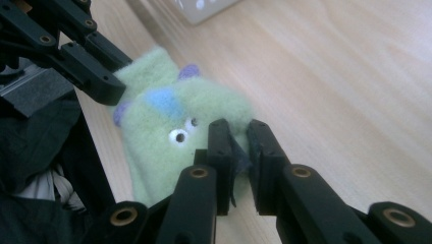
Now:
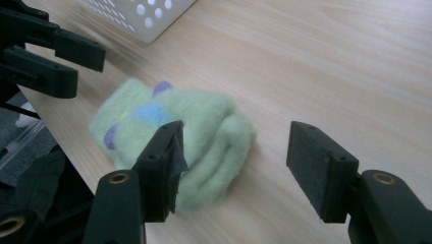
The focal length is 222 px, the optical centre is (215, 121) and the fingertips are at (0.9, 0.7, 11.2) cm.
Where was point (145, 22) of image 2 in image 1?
[196, 3]
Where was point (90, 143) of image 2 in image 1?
[104, 110]
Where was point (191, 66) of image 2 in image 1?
[229, 64]
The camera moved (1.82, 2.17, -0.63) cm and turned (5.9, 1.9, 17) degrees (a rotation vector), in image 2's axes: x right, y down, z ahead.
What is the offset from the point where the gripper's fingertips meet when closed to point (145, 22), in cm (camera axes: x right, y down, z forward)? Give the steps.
Match in image 1: (196, 3)
Lens distortion: small
Without the rotation = (196, 3) rotated by (-5.9, -1.9, -17) degrees = (161, 41)
Parallax in y = 41 - 22 = 19 px
Pixels from centre = 41 - 121 = -80 px
Depth = (focal length * move down - pixels from centre * move ahead) / parallax = (222 * 2.17 - (-80) * (-0.63)) / 19 = (481.74 - 50.4) / 19 = 431.34 / 19 = 22.7 cm
Right of the camera = (x - centre x) * depth / focal length = (145 - 215) * 22.7 / 222 = -7.2 cm
Down from the camera = (y - centre y) * depth / focal length = (22 - 121) * 22.7 / 222 = -10.1 cm
From the fingertips = (right, down, depth) - fingertips = (-7.2, -10.1, 22.7) - (0.9, 0.7, 11.2) = (-8.1, -10.8, 11.5) cm
Between the fingers? no
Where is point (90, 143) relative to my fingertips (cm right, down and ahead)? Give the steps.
Match in image 1: (104, 110)
Lens distortion: small
Without the rotation = (104, 110) rotated by (-5.9, -1.9, -17) degrees = (99, 167)
Parallax in y = 167 - 143 = 24 px
Pixels from centre = 167 - 121 = 46 px
Depth = (focal length * move down - pixels from centre * move ahead) / parallax = (222 * 2.17 - 46 * (-0.63)) / 24 = (481.74 - (-28.98)) / 24 = 510.72 / 24 = 21.3 cm
Right of the camera = (x - centre x) * depth / focal length = (90 - 215) * 21.3 / 222 = -12.0 cm
Down from the camera = (y - centre y) * depth / focal length = (143 - 121) * 21.3 / 222 = 2.1 cm
From the fingertips = (right, down, depth) - fingertips = (-12.0, 2.1, 21.3) - (0.9, 0.7, 11.2) = (-12.9, 1.4, 10.1) cm
Between the fingers? no
